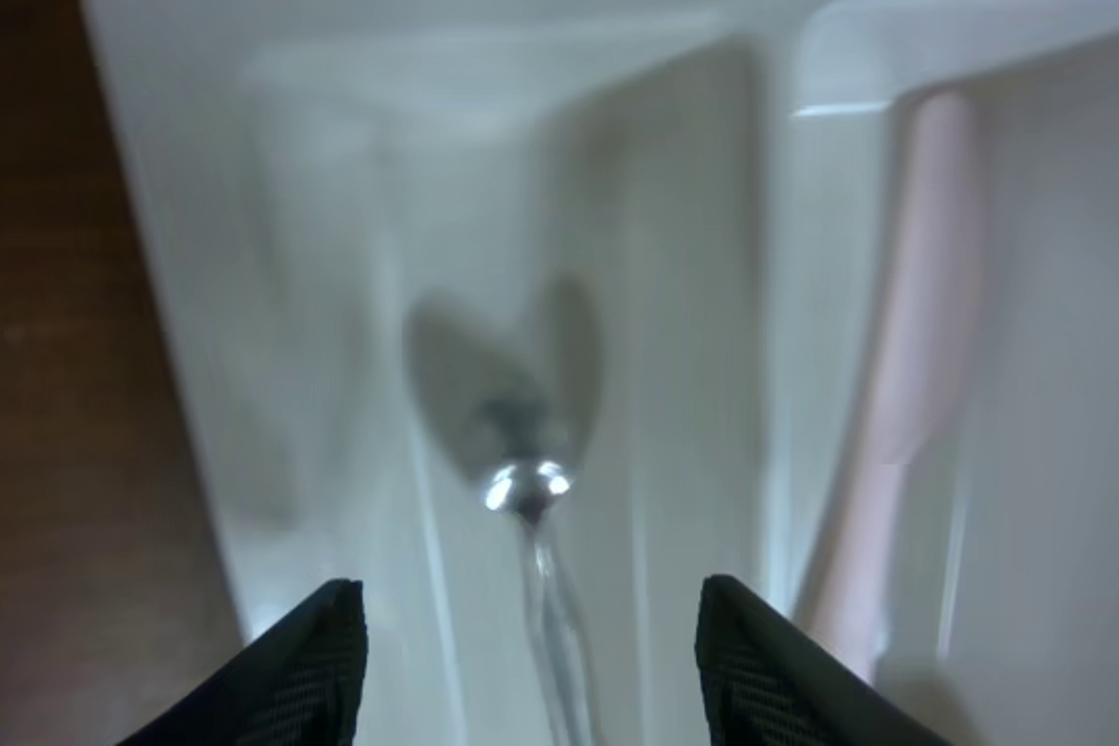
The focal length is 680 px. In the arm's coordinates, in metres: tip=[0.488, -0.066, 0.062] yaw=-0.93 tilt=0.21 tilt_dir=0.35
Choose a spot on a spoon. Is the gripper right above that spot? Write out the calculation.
Spoon: at (531, 477)
Where the gripper would land: (516, 445)
Offset right in the picture ≈ 0.004 m
Offset up in the picture ≈ -0.008 m
Picture right, in the arm's axes = (cos(yaw), sin(yaw)) = (cos(-0.93), sin(-0.93)) = (0.598, -0.802)
Picture up, in the arm's axes = (-sin(yaw), cos(yaw)) = (0.802, 0.598)
Move = offset right × picture right + offset up × picture up = 0.004 × (0.598, -0.802) + (-0.008) × (0.802, 0.598) = (-0.004, -0.008) m
Target = tip + move = (0.488, -0.066) + (-0.004, -0.008) = (0.484, -0.074) m
Length of the move = √((-0.004)² + (-0.008)²) = 0.009 m
Lined up (within 0.02 m)? 0.009 < 0.02, so yes
